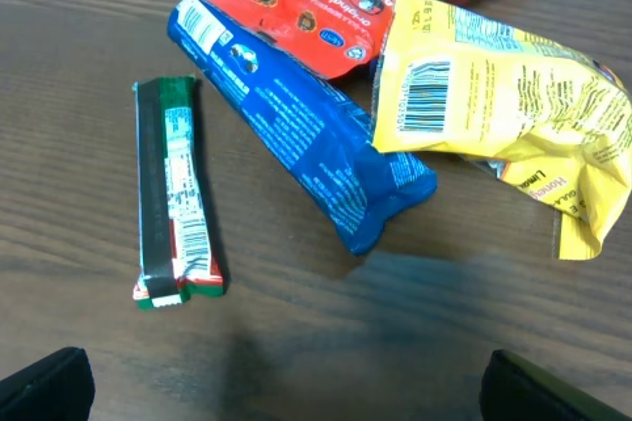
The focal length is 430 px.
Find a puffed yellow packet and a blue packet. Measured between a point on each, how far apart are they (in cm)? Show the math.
Puffed yellow packet: at (494, 96), depth: about 17.8 cm
Blue packet: at (363, 185), depth: about 18.5 cm
Difference in the image plane: about 6.6 cm
Depth difference = 18.5 - 17.8 = 0.7 cm
Total distance = sqrt(difference in the image plane^2 + depth difference^2) = sqrt(6.6^2 + 0.7^2) = 6.6 cm
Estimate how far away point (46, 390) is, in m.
0.079
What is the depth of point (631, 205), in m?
0.214
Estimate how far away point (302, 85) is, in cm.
19.9
